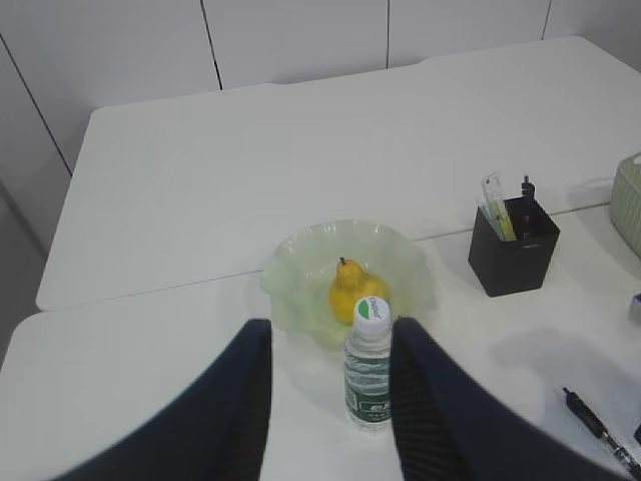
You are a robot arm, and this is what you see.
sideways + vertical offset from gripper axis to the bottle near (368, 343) right 1.5 inches; down 7.1 inches
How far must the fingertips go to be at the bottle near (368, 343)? 12.8 inches
